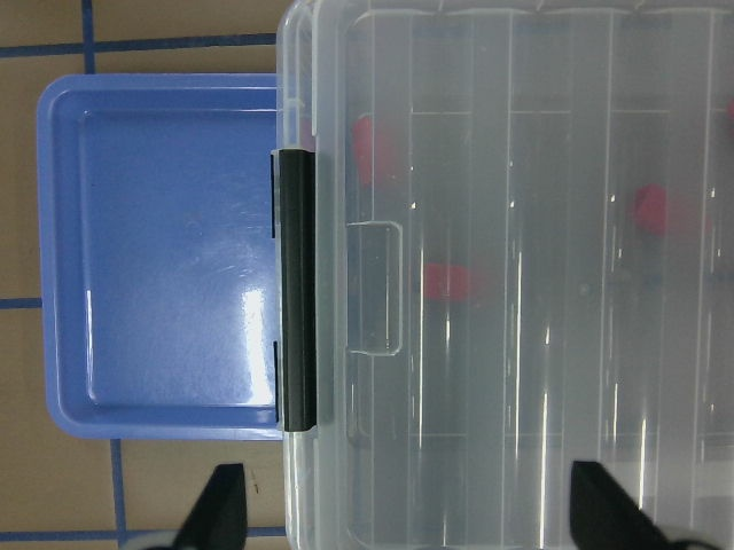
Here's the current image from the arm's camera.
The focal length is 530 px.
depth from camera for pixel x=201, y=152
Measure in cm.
50.4

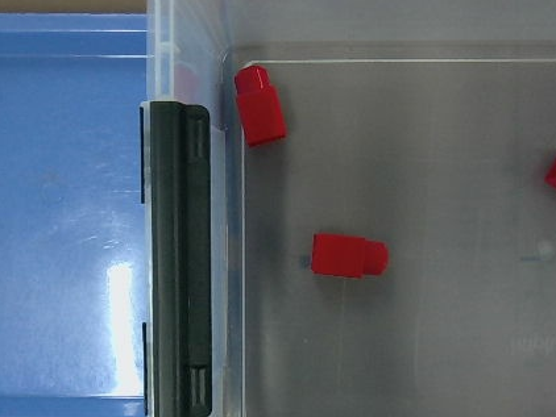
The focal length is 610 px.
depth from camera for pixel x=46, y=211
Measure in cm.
50.3

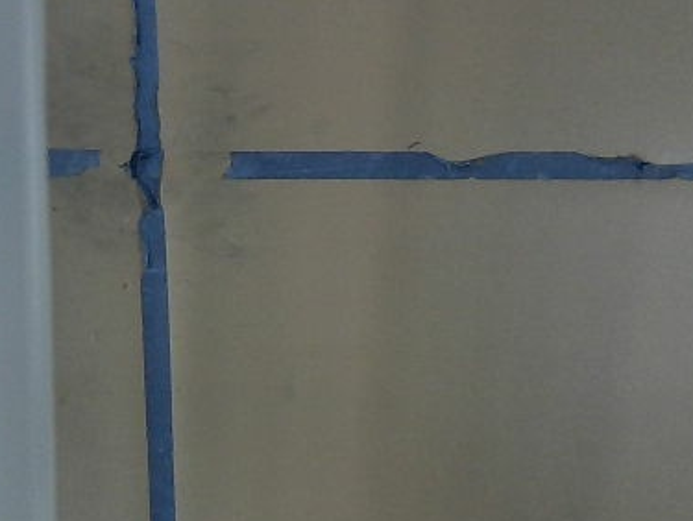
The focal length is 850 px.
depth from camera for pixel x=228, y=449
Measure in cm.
33.3

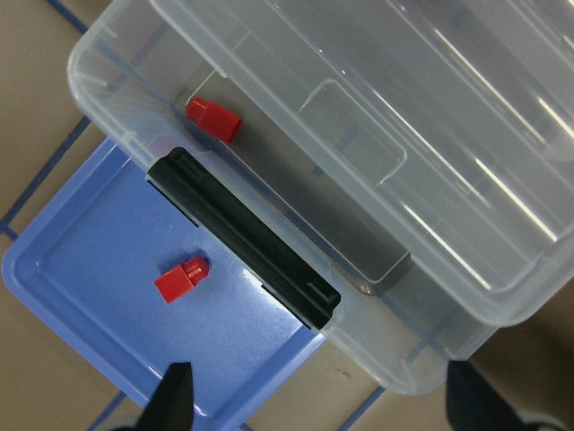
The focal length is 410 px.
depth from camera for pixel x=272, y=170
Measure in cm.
47.7

